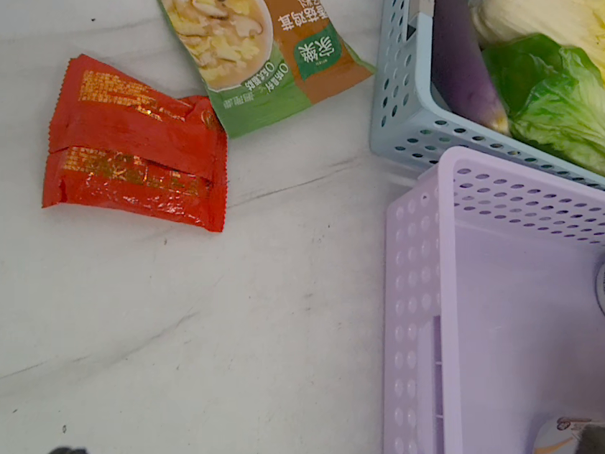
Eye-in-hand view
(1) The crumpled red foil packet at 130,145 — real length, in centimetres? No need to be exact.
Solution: Around 10 cm long.
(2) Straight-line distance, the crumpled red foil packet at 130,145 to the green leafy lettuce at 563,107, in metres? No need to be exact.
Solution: Roughly 0.28 m.
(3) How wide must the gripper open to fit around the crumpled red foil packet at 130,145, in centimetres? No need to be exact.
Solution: Probably around 7 cm.
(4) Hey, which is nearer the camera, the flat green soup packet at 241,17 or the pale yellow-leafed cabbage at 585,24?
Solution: The flat green soup packet, I think.
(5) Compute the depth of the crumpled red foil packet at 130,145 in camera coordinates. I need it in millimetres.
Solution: The camera is 260 mm from the crumpled red foil packet at 130,145.
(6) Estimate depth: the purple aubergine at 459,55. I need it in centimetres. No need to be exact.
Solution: The purple aubergine at 459,55 sits about 35 cm away.
